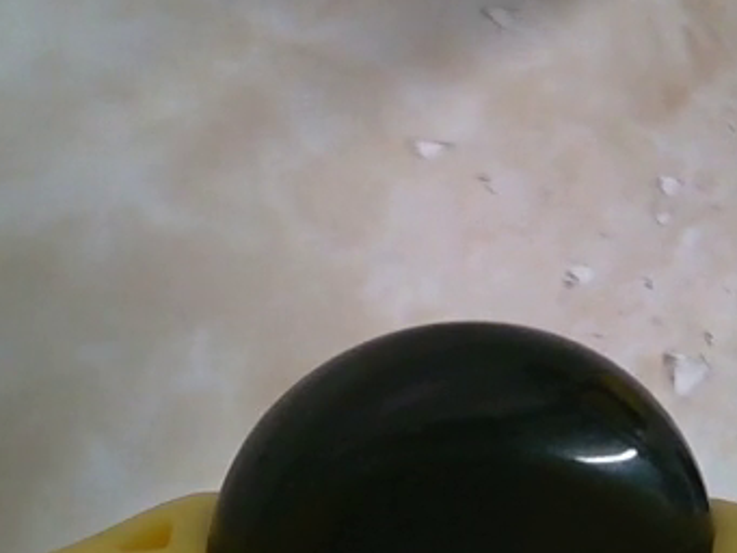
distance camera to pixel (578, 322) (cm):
22.7
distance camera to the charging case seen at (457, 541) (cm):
7.1
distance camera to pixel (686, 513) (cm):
7.4
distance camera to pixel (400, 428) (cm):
7.1
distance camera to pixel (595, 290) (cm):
23.2
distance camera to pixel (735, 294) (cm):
25.3
